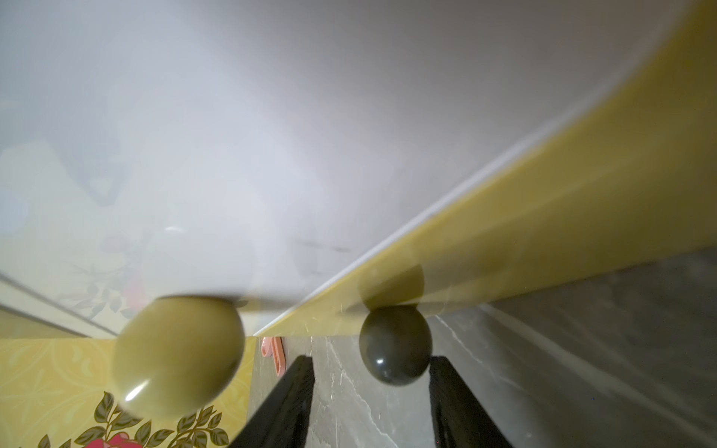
> In terms of distance to the camera, which is greater: pixel column 335, row 374 or pixel column 645, row 292?
Pixel column 335, row 374.
> Would you say pixel column 602, row 298 lies more than 3.6cm from where the camera is?
Yes.
> Pixel column 613, row 307 — depth?
7.6cm.
> please estimate depth for pixel column 208, row 183
3.9cm.
> Camera-to-pixel column 86, row 289 range?
6.9cm.
> Report the point-to-point distance between pixel column 208, row 183 and pixel column 602, row 298.
10.9cm.
> Need depth of pixel column 417, row 366 from the camera.
9.3cm.
